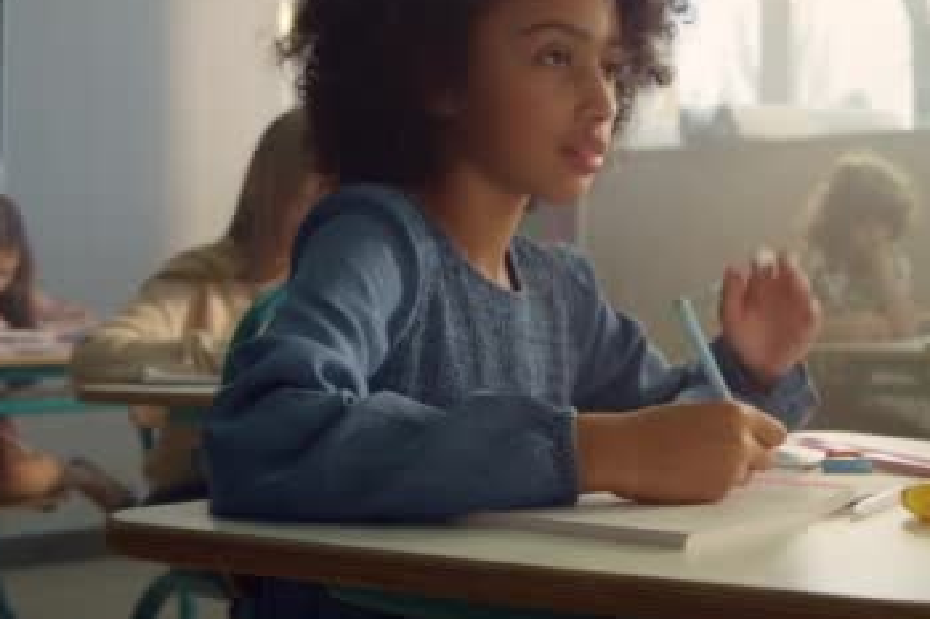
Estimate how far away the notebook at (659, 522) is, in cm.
77.1
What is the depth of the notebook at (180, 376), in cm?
229.7
